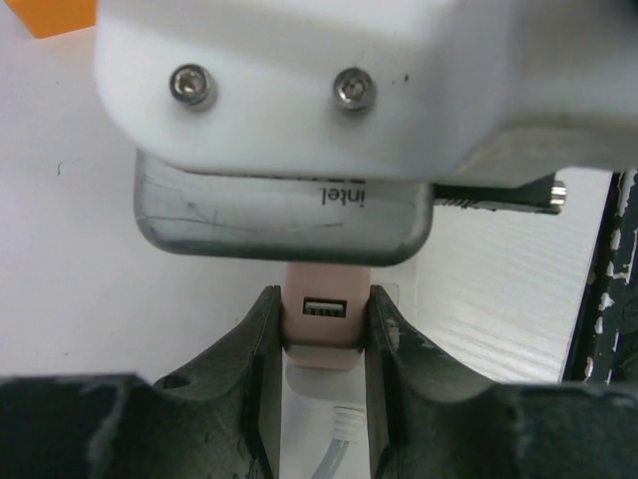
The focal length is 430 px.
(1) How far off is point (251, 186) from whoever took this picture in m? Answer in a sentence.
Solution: From the viewpoint of this photo, point (251, 186) is 0.055 m away.
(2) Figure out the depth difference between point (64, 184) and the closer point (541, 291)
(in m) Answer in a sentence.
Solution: How much farther point (64, 184) is than point (541, 291) from the camera: 0.065 m.
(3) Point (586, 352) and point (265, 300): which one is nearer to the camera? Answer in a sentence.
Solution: Of point (586, 352) and point (265, 300), the camera is closer to point (265, 300).
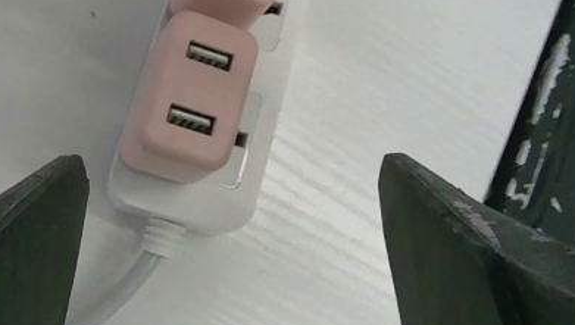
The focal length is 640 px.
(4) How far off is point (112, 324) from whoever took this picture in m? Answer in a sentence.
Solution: From the viewpoint of this photo, point (112, 324) is 0.221 m away.
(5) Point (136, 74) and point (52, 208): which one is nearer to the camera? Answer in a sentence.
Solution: Of point (136, 74) and point (52, 208), the camera is closer to point (52, 208).
